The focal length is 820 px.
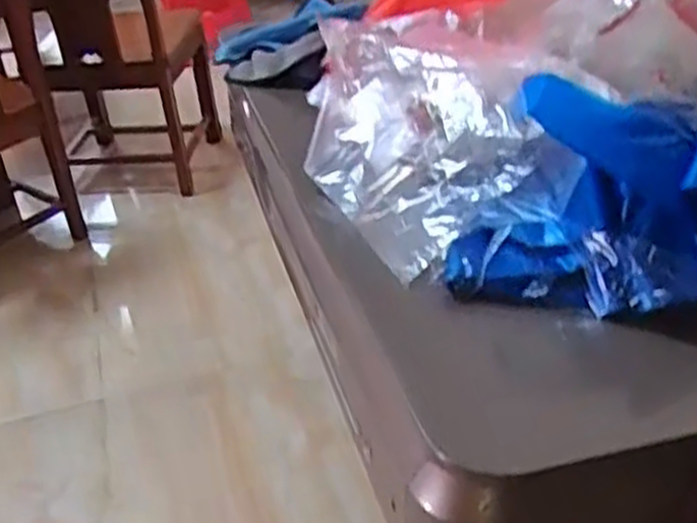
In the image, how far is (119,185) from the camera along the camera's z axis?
257.5 centimetres

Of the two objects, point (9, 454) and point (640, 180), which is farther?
point (9, 454)

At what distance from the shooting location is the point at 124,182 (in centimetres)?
256.3

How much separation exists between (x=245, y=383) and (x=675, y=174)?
118.6 centimetres

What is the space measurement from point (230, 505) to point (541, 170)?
0.956 meters

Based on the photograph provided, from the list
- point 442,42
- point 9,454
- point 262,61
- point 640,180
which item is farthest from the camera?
point 9,454

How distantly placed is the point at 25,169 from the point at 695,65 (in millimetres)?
2135

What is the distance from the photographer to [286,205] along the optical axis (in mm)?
1074

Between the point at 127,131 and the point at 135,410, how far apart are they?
3.873ft

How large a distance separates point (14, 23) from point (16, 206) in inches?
20.01

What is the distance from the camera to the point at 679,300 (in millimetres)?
628

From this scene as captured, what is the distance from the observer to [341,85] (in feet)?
2.874

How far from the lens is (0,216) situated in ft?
7.751

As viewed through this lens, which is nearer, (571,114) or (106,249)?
(571,114)

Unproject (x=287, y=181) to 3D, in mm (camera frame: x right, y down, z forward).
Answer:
(-81, -103, 1079)

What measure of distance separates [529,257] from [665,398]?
162mm

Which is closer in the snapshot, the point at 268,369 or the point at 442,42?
the point at 442,42

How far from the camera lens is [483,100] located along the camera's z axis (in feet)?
2.451

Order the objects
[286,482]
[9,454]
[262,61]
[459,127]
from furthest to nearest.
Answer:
[9,454], [286,482], [262,61], [459,127]

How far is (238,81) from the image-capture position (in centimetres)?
113.1

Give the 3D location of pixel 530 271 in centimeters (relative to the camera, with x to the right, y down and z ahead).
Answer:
(14.8, 0.9, 68.2)

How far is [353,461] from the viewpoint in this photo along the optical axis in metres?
1.525

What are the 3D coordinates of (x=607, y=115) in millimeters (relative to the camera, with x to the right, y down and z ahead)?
(199, -111, 660)
